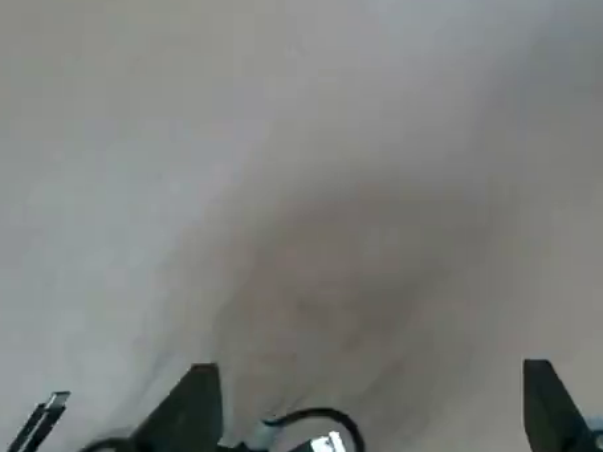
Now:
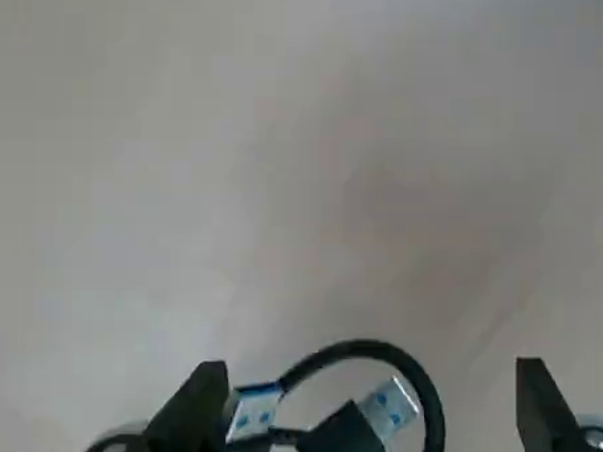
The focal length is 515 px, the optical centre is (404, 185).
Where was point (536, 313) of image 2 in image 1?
[469, 418]
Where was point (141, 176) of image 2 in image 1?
[99, 208]
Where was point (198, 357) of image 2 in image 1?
[119, 398]
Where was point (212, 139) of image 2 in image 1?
[181, 187]
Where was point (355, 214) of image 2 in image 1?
[311, 289]
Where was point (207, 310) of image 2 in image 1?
[139, 354]
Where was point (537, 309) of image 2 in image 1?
[471, 415]
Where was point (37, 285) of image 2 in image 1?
out of view
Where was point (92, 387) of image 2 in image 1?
out of view
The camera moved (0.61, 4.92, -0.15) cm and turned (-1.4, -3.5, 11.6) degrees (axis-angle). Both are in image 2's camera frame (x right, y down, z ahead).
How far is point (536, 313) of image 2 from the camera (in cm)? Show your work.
Same point in image 1: (469, 418)
Lens distortion: small
Corrected for the turn = (469, 418) rotated by (1.4, 3.5, -11.6) degrees = (545, 385)
Shift in y = 385 − 313 = 72 px
Pixels from centre = 385 − 185 = 200 px
Depth = (focal length × move down − pixels from centre × move ahead) / shift = (515 × 4.92 − 200 × (-0.15)) / 72 = (2533.8 − (-30)) / 72 = 2563.8 / 72 = 35.6 cm
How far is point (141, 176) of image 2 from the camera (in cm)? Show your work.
Same point in image 1: (99, 208)
Lens distortion: small
Corrected for the turn = (99, 208) rotated by (1.4, 3.5, -11.6) degrees = (150, 251)
Shift in y = 251 − 176 = 75 px
Pixels from centre = 251 − 185 = 66 px
Depth = (focal length × move down − pixels from centre × move ahead) / shift = (515 × 4.92 − 66 × (-0.15)) / 75 = (2533.8 − (-9.9)) / 75 = 2543.7 / 75 = 33.9 cm
